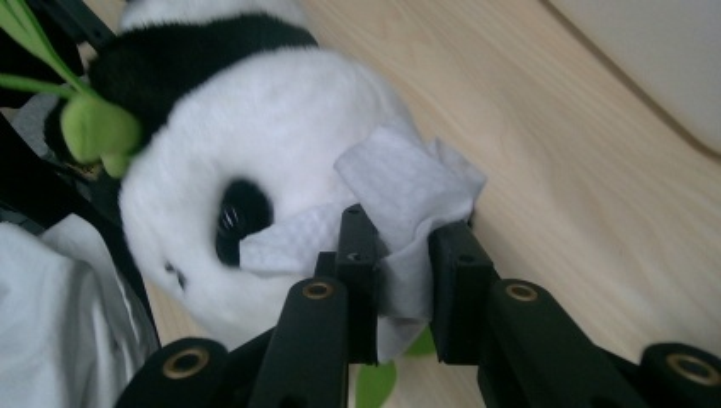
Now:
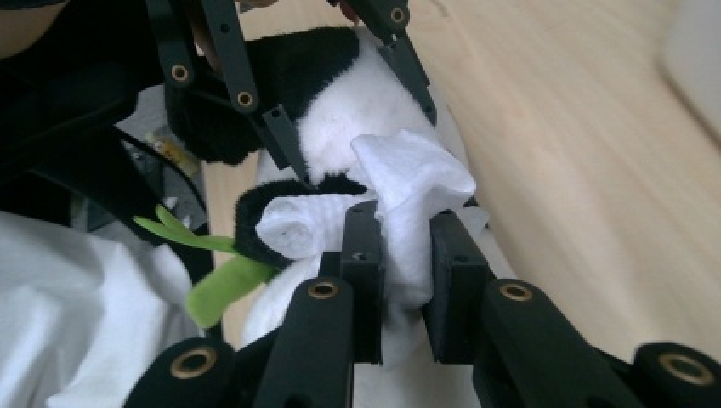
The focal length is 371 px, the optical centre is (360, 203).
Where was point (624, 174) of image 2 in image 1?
[489, 51]
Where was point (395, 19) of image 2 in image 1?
moved
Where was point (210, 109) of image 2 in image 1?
moved
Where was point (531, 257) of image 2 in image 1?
[418, 130]
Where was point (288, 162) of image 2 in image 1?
moved
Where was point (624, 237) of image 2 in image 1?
[493, 99]
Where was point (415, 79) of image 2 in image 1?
moved
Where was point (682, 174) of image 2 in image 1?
[533, 43]
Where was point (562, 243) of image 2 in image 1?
[443, 114]
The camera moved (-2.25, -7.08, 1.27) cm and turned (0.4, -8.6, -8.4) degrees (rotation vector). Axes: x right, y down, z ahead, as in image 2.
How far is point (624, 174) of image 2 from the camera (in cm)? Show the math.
Match in image 1: (489, 51)
Lens distortion: small
With the camera's turn undone = (489, 51) rotated by (-0.4, 8.6, 8.4) degrees = (578, 69)
Parallax in y = 69 − 174 = -105 px
Pixels from centre = 69 − 203 = -134 px
Depth = (focal length × move down − pixels from centre × move ahead) ÷ parallax = (371 × (-7.08) − (-134) × 1.27) ÷ (-105) = (-2626.68 − (-170.18)) ÷ (-105) = -2456.5 ÷ (-105) = 23.4 cm
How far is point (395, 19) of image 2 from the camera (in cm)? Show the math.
Match in image 1: it moved, so can't triangulate
Depth ≈ 14.4 cm
